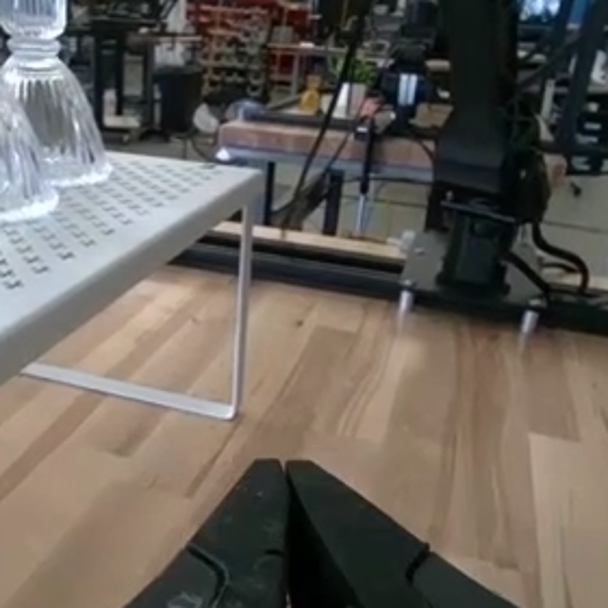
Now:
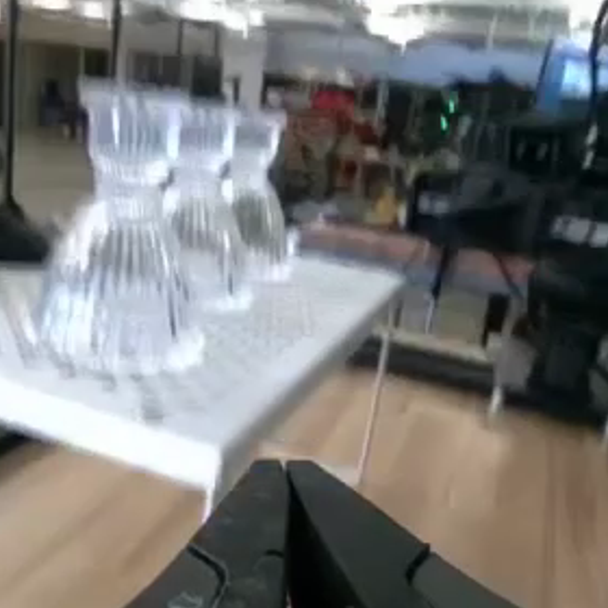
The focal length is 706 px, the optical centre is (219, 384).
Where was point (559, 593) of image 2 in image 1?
[452, 527]
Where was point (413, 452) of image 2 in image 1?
[306, 372]
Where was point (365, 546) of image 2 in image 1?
on the gripper
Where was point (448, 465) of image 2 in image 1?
[343, 384]
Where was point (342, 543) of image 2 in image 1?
on the gripper
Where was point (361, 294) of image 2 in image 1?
[190, 195]
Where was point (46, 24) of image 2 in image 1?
out of view
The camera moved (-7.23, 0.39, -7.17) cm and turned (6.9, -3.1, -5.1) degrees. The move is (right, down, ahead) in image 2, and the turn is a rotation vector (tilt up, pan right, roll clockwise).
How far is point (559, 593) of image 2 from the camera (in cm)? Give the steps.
Same point in image 1: (452, 527)
Lens distortion: small
Without the rotation = (452, 527) rotated by (-6.9, 3.1, 5.1) degrees = (486, 645)
Parallax in x = 486 - 559 = -73 px
Pixels from centre = 486 - 219 = 267 px
Depth = (focal length * move right - pixels from centre * move ahead) / parallax = (706 * (-7.23) - 267 * (-7.17)) / (-73) = (-5104.38 - (-1914.39)) / (-73) = -3189.99 / (-73) = 43.7 cm
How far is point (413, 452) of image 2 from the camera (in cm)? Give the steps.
Same point in image 1: (306, 372)
Lens distortion: small
Without the rotation = (306, 372) rotated by (-6.9, 3.1, 5.1) degrees = (343, 467)
Parallax in x = 343 - 413 = -70 px
Pixels from centre = 343 - 219 = 124 px
Depth = (focal length * move right - pixels from centre * move ahead) / parallax = (706 * (-7.23) - 124 * (-7.17)) / (-70) = (-5104.38 - (-889.08)) / (-70) = -4215.3 / (-70) = 60.2 cm
